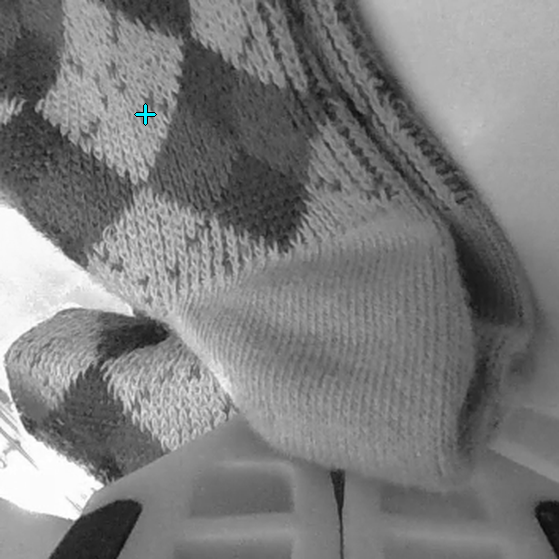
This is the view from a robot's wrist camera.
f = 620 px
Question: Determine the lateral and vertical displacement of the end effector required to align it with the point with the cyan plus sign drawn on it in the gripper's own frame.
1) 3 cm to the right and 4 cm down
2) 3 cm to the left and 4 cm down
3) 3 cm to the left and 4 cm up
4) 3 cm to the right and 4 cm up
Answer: 3

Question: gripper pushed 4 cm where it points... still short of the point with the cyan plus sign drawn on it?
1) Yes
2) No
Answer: 2

